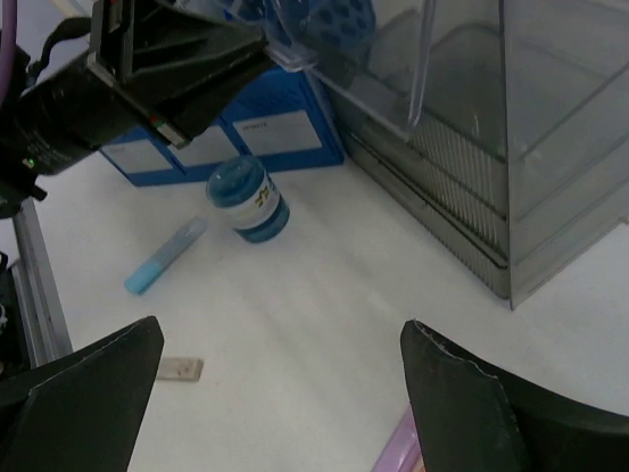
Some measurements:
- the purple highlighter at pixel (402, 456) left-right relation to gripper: right
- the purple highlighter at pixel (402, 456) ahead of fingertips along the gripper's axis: 1.8 centimeters
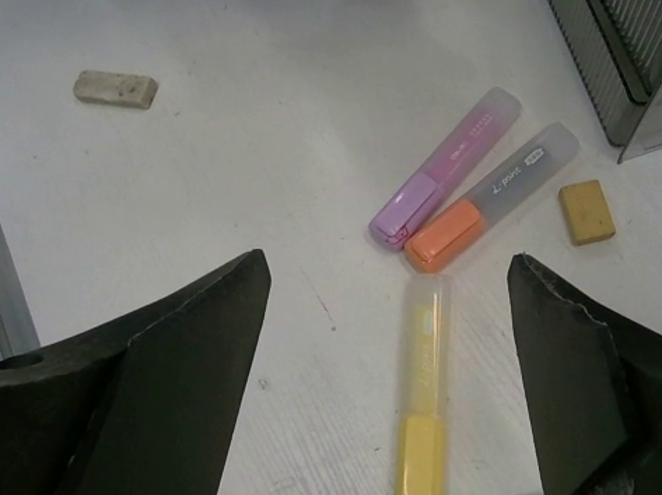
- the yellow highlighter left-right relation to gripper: right
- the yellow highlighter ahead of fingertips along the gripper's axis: 1.6 centimeters
